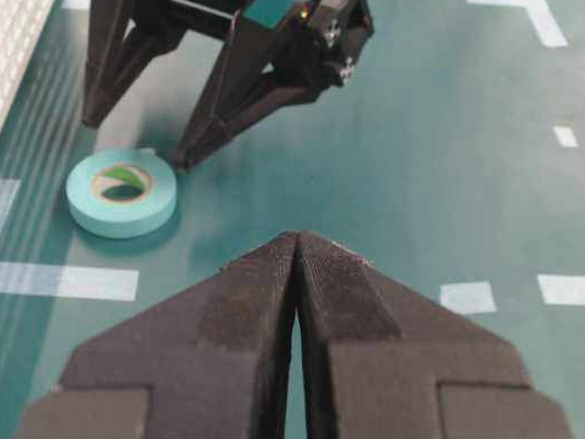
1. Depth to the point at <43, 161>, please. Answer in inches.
14.7 in
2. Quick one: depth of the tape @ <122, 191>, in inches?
14.3 in
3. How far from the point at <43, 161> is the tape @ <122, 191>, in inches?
1.9 in
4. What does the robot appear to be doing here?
A black robotic gripper seems to be reaching for or releasing a roll of tape on the table.
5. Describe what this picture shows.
A dark gripper at the bottom edge looks out over a green surface marked with pale strips, where another black robotic gripper is next to a light teal ring-shaped roll.
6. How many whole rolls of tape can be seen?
Just one
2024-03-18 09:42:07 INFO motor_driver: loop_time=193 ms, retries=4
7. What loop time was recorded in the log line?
193 ms
